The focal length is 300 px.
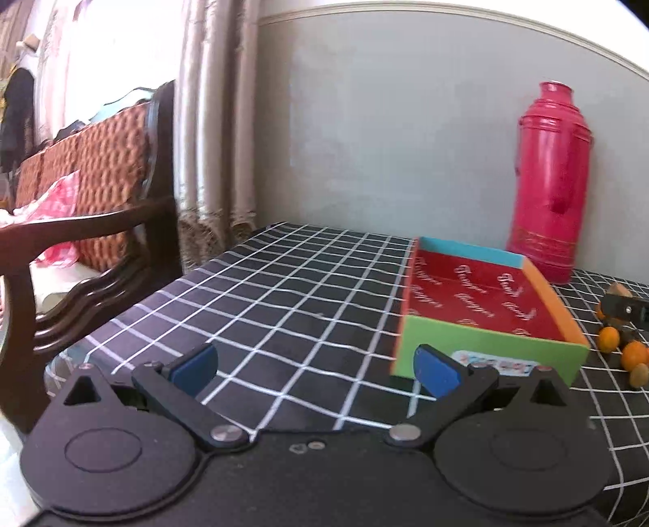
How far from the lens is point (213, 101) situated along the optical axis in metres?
0.55

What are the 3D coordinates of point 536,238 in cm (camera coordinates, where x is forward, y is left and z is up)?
(42.4, -38.1, 6.3)

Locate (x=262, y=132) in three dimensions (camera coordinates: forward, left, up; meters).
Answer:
(0.691, 0.136, 0.355)

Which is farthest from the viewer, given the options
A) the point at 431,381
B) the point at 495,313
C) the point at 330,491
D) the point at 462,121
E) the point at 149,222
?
the point at 149,222

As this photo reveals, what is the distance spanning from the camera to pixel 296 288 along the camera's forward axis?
0.38 metres

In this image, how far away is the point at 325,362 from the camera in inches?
9.89

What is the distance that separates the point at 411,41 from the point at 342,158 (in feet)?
1.08

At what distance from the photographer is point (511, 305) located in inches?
13.60

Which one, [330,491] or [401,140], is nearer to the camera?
[330,491]

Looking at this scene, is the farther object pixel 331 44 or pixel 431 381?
pixel 331 44

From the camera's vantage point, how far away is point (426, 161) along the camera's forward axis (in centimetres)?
58.2

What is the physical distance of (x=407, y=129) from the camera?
573 mm

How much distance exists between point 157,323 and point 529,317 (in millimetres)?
436

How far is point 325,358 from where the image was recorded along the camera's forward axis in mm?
256

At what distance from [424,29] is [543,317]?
0.62 m

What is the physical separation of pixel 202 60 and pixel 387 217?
552mm

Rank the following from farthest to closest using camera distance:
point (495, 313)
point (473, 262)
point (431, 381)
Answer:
point (473, 262) → point (495, 313) → point (431, 381)

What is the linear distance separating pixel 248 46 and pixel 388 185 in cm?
46.1

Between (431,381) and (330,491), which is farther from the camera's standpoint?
(431,381)

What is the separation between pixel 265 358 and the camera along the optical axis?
25.3 cm

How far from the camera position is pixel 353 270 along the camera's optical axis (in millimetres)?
441

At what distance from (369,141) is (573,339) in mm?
559

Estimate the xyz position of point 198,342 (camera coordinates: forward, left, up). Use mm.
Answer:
(268, 112, -65)
